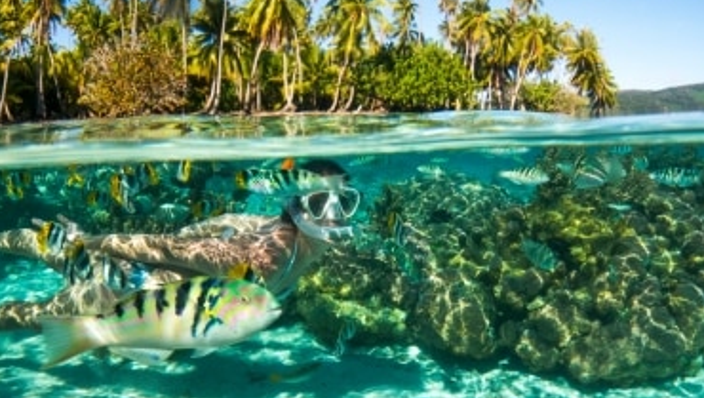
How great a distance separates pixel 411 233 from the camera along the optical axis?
1031 cm

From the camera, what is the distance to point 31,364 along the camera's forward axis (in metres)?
8.54

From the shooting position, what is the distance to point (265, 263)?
7.86m

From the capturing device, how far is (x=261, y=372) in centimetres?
852

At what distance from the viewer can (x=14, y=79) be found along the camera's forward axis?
137 feet

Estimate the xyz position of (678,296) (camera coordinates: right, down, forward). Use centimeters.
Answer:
(474, 143, 902)

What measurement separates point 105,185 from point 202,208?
13965 millimetres

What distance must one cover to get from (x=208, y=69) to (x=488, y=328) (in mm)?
39979

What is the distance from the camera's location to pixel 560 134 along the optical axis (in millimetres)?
18672

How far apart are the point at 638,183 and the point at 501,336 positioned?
4.92 m

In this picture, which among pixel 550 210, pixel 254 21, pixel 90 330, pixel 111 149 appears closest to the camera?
pixel 90 330

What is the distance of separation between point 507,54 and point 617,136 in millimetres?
40742

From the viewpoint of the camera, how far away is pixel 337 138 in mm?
18354

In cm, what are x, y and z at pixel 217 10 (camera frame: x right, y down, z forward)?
(-1031, -1431, 4529)

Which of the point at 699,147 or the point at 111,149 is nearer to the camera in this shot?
the point at 111,149

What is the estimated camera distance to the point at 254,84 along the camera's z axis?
1852 inches

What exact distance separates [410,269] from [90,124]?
15.6 meters

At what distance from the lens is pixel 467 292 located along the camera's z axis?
8907 millimetres

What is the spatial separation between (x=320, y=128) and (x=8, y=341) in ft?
36.8

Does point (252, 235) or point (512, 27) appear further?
point (512, 27)

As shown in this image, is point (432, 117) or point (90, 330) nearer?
point (90, 330)

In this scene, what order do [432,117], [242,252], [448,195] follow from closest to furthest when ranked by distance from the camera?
1. [242,252]
2. [448,195]
3. [432,117]

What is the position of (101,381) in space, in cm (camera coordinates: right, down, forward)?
(-358, 261, 811)
